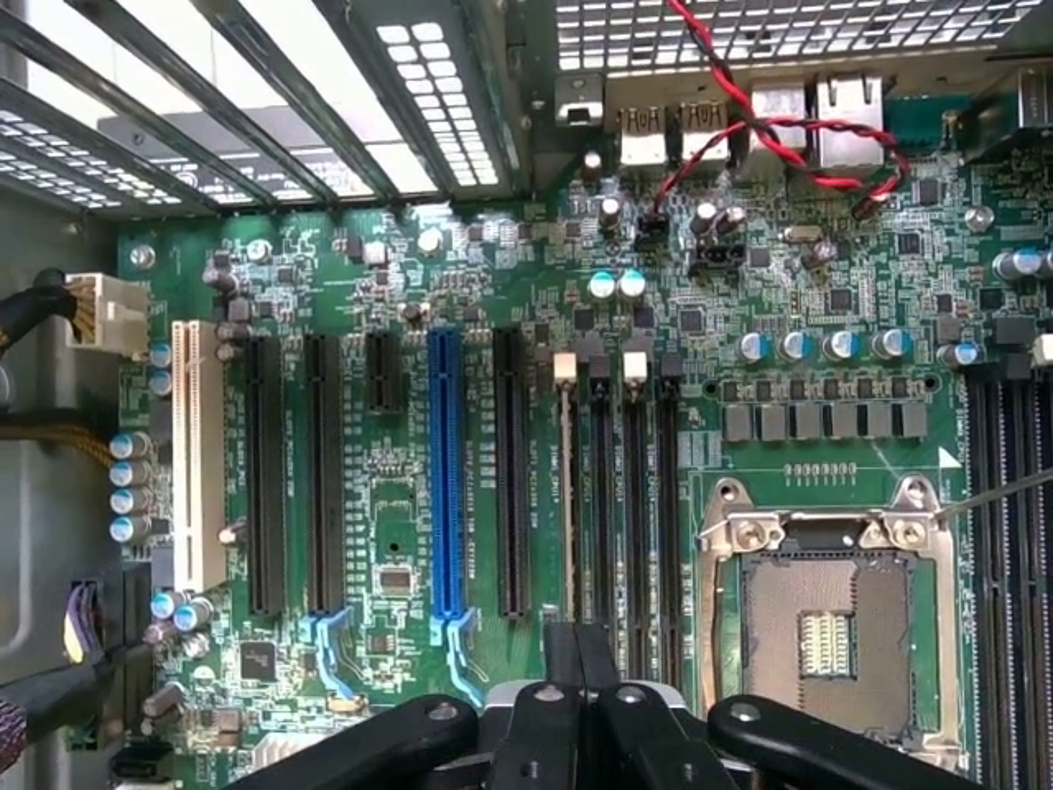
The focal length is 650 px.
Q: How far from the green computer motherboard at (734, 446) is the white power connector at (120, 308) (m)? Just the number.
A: 0.199
